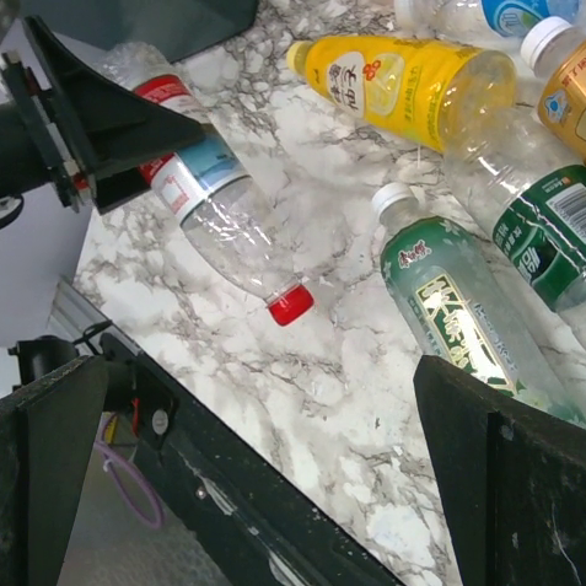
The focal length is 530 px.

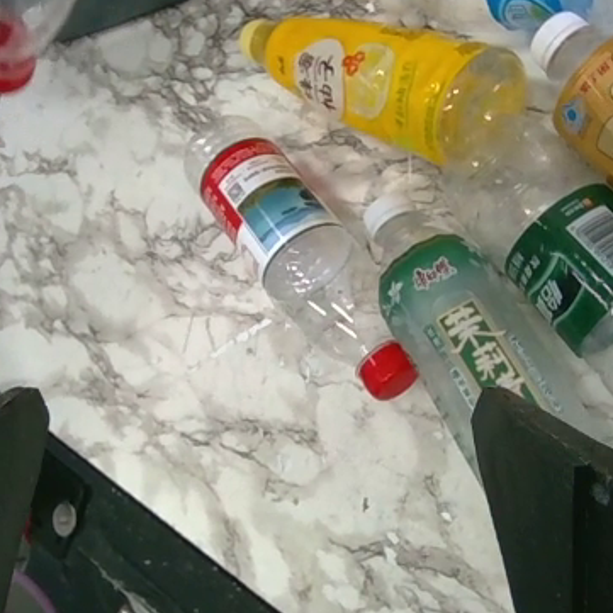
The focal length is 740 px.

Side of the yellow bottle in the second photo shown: right.
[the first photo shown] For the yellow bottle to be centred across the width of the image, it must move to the left.
